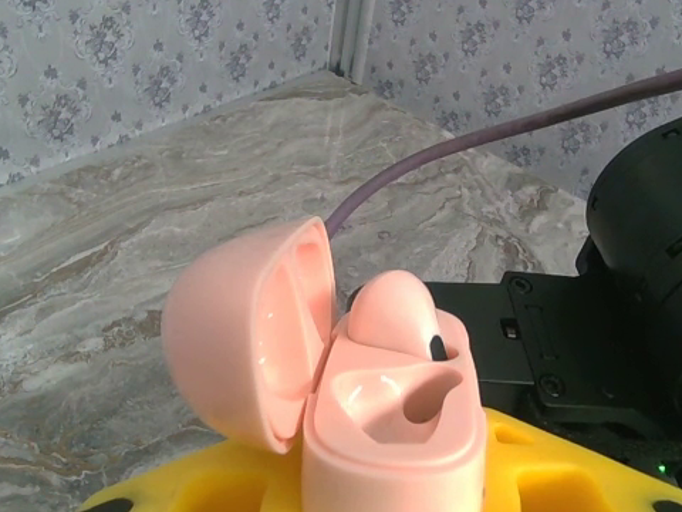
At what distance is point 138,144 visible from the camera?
59.0 centimetres

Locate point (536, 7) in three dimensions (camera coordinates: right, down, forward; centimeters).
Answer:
(23.3, -29.6, 63.9)

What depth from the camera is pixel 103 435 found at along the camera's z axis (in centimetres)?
35.7

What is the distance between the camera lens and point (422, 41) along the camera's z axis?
76.1 cm

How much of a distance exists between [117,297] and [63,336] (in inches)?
1.87

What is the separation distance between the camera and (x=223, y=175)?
0.57 meters

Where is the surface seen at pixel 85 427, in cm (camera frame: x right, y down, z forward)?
(-15.9, 10.6, 35.9)

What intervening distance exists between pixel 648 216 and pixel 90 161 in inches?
21.26

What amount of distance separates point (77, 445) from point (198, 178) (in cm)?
28.7

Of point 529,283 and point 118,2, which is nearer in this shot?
point 529,283

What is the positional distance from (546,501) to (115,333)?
391 millimetres

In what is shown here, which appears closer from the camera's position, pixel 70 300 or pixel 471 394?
pixel 471 394

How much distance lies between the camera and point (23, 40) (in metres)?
0.49

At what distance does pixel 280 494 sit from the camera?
6.7 cm

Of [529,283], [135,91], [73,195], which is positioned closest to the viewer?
[529,283]

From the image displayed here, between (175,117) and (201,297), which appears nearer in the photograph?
(201,297)

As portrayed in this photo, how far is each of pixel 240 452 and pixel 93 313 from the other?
38.8cm

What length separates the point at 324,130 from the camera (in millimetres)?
668

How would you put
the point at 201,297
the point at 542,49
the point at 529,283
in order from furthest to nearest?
the point at 542,49, the point at 529,283, the point at 201,297

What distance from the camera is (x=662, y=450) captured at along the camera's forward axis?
129 millimetres

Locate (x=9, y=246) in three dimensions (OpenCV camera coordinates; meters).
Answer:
(-0.266, -0.008, 0.460)

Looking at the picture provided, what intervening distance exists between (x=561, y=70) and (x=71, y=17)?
53.4 centimetres

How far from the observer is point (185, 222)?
511 mm
